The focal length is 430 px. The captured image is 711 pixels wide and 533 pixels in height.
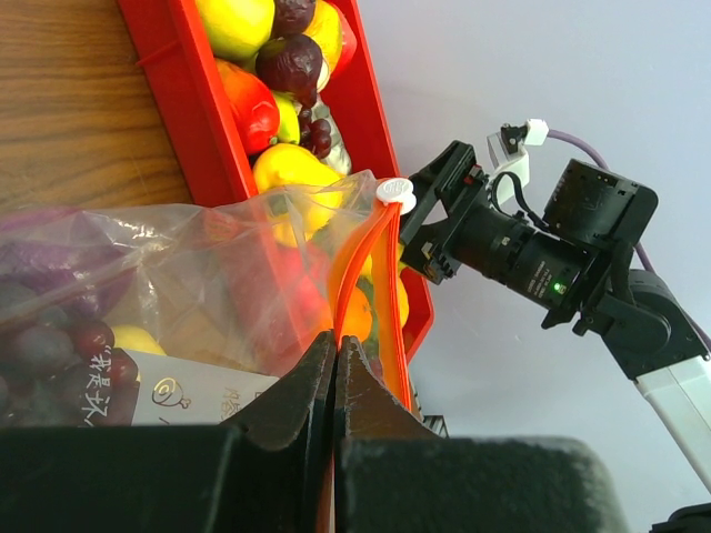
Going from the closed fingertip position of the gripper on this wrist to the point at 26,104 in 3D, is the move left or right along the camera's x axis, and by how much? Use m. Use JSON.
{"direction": "left", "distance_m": 0.197}

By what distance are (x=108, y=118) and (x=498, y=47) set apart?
1.478ft

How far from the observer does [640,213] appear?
1.054 feet

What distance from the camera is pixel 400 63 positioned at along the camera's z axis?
0.585 m

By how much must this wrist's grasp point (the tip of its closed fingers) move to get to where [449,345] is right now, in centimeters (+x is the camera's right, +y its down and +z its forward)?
(15.5, 10.4, 58.6)

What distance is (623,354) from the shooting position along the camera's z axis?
0.332 m

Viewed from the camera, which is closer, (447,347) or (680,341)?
(680,341)

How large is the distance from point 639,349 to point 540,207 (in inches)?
12.09

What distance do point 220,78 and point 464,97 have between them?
37.1cm

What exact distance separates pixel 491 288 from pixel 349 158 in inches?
11.96

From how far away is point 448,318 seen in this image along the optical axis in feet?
2.340

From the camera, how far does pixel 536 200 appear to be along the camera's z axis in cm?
58.9

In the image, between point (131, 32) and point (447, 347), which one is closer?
point (131, 32)

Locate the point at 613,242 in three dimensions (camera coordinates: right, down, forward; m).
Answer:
(0.191, -0.021, 0.326)

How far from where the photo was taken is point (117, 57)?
1.041 feet

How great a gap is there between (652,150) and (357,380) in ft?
1.860

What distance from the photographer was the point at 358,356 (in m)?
0.117

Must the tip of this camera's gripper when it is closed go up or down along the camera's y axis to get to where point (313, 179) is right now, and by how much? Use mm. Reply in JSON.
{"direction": "up", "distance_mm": 93}

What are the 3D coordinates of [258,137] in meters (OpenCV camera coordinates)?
(-0.077, -0.098, 0.319)

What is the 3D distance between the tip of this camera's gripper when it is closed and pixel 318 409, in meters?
0.064

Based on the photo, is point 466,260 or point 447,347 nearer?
point 466,260

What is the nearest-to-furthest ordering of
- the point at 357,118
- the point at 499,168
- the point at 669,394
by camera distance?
1. the point at 669,394
2. the point at 499,168
3. the point at 357,118

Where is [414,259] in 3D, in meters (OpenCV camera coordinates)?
(0.053, -0.011, 0.437)

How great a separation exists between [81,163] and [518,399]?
694 mm

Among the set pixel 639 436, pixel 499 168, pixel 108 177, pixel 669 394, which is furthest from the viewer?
pixel 639 436

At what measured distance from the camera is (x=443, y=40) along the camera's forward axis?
1.818 feet

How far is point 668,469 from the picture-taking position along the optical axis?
2.205ft
